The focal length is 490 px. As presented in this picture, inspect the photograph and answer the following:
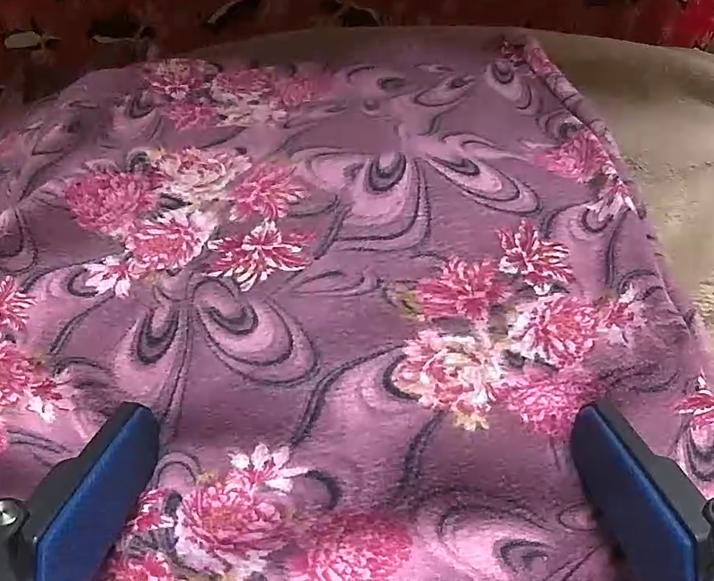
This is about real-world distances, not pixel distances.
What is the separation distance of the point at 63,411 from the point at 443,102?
6.51 inches

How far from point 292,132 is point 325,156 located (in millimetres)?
20

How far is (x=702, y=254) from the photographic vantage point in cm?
15.5

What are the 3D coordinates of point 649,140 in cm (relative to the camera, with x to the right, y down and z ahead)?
(13.9, -6.9, 19.5)

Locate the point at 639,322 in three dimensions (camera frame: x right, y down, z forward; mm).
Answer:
(75, 9, 115)

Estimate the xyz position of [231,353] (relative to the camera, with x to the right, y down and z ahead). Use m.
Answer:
(-0.029, 0.015, 0.111)

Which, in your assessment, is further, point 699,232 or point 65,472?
point 699,232

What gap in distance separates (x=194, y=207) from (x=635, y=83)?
0.778ft

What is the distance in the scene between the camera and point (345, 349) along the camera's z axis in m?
0.113

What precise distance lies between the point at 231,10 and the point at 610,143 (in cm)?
26.5

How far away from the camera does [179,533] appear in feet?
0.295

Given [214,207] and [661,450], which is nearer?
[661,450]

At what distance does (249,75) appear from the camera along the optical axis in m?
0.192

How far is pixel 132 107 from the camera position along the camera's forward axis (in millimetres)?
175

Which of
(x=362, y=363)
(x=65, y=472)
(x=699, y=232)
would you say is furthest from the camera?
(x=699, y=232)

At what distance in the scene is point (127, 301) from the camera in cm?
12.2

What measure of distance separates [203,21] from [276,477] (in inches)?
12.33

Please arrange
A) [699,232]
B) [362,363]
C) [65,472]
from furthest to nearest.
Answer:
[699,232] → [362,363] → [65,472]

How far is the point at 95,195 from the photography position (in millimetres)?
144

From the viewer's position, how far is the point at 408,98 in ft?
0.590

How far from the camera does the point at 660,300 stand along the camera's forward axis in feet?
0.386

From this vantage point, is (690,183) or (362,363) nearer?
(362,363)

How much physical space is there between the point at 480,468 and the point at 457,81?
154mm
